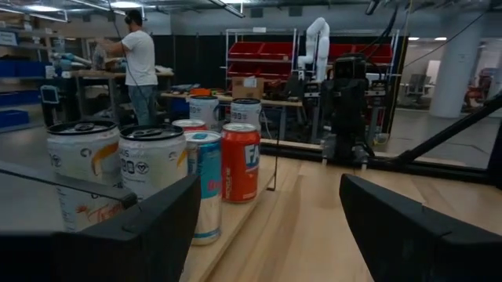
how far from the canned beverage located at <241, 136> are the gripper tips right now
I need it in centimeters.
Around 27.5 cm, I'd say.

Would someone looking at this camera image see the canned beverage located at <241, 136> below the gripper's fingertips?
No.

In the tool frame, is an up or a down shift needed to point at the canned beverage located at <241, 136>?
You'd move down.

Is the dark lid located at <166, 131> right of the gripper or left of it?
Easy: left.

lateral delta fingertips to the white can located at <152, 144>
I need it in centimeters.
9.1 cm left, roughly.

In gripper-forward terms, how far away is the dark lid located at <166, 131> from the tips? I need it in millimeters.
It's 116 mm.

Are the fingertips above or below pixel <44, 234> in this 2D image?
In the 2D image, the fingertips are above pixel <44, 234>.

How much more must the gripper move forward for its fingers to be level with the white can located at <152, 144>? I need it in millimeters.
94 mm more.

